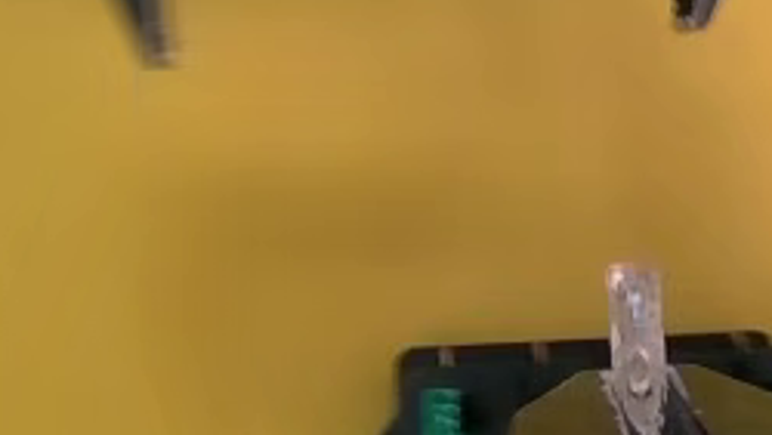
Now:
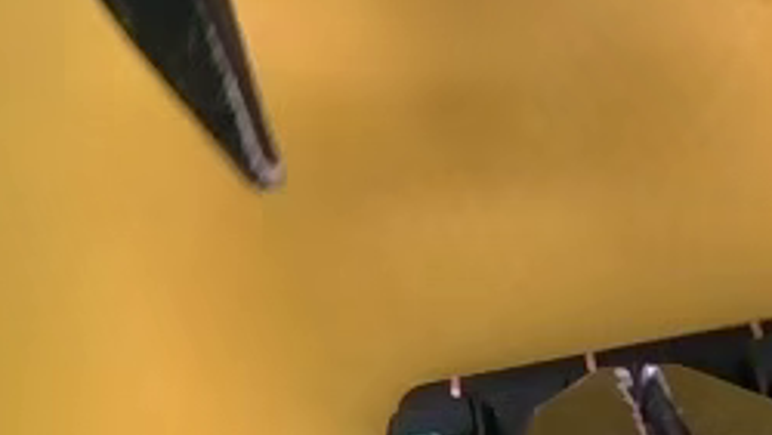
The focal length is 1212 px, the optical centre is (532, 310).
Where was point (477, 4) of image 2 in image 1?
[476, 79]
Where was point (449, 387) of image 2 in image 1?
[438, 354]
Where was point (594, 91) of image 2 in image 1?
[552, 156]
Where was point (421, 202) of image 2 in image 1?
[423, 223]
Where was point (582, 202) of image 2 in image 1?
[533, 237]
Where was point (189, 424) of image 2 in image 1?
[254, 360]
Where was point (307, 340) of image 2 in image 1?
[337, 312]
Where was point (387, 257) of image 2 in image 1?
[397, 260]
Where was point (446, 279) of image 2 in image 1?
[435, 281]
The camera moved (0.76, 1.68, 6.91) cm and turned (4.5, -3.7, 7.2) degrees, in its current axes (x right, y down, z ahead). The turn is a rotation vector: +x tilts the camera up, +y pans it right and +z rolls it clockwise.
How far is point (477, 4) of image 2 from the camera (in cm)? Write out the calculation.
Same point in image 1: (476, 79)
Lens distortion: small
With the camera's turn undone = (476, 79) rotated by (-4.5, 3.7, -7.2) degrees = (532, 180)
Disparity in y = 180 - 4 = 176 px
Pixels from centre = 180 - 310 = -130 px
Depth = (focal length * move down - pixels from centre * move ahead) / disparity = (1212 * 1.68 - (-130) * 6.91) / 176 = (2036.16 - (-898.3)) / 176 = 2934.46 / 176 = 16.7 cm
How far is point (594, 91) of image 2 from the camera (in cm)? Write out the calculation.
Same point in image 1: (552, 156)
Lens distortion: small
With the camera's turn undone = (552, 156) rotated by (-4.5, 3.7, -7.2) degrees = (616, 245)
Disparity in y = 245 - 91 = 154 px
Pixels from centre = 245 - 310 = -65 px
Depth = (focal length * move down - pixels from centre * move ahead) / disparity = (1212 * 1.68 - (-65) * 6.91) / 154 = (2036.16 - (-449.15)) / 154 = 2485.31 / 154 = 16.1 cm
